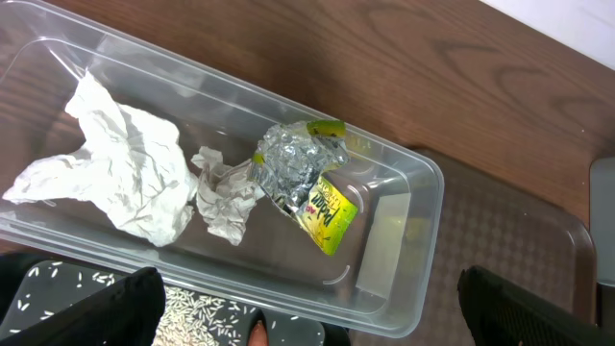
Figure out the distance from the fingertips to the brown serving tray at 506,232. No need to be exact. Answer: ~365 mm.
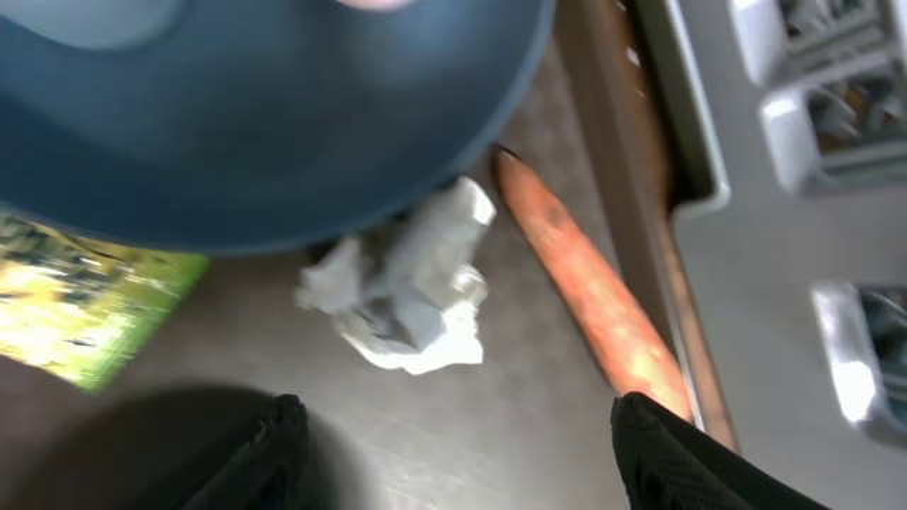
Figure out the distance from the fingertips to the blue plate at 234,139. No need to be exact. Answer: ~122 mm.
